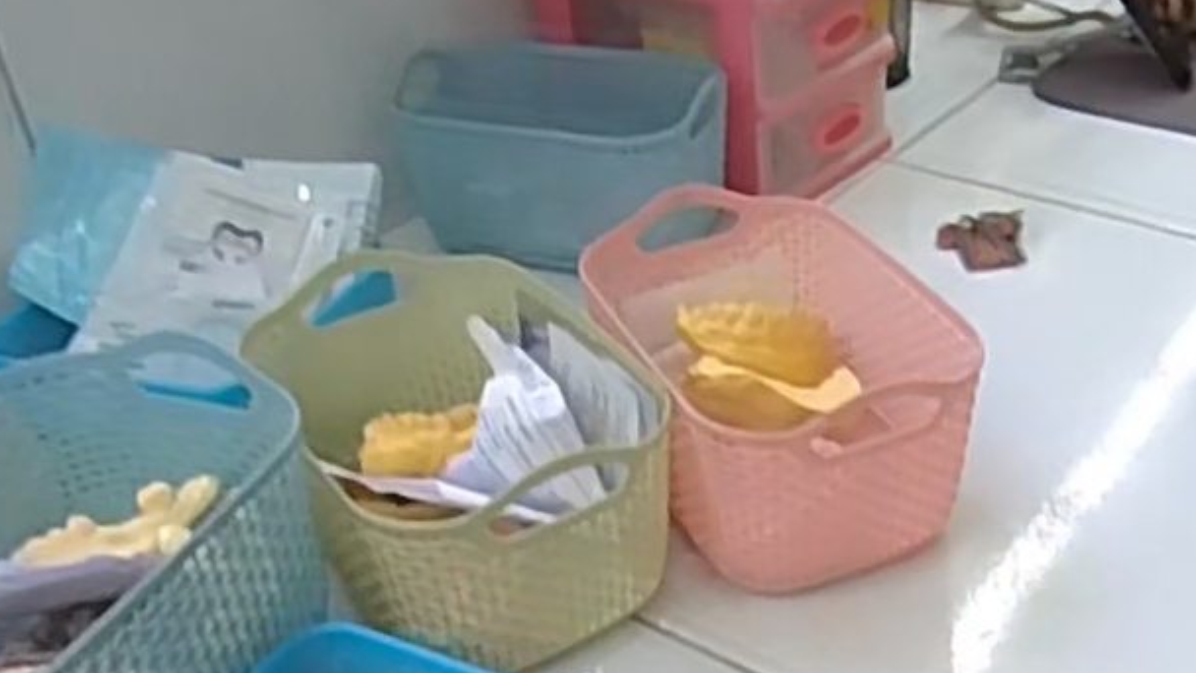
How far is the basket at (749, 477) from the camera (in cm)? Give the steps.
Edge pixels: (780, 197), (780, 594)
True size ≈ 16.1 cm
Size in pixels = 594 − 197 = 397 px
Focal length ≈ 1300 px
Depth = focal length × true size ÷ size in pixels = 1300 × 16.1 ÷ 397 = 52.7 cm
